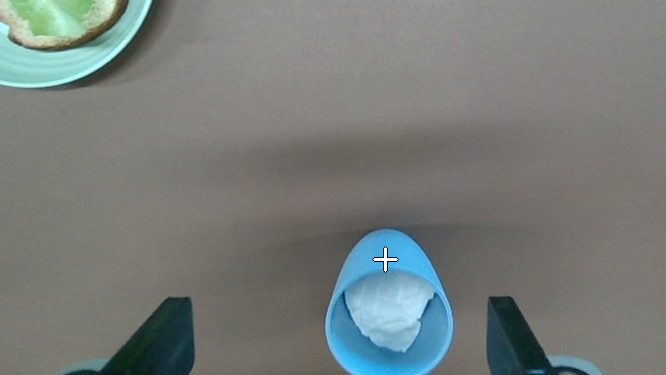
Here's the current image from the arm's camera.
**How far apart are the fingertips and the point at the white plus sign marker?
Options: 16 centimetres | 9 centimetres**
16 centimetres

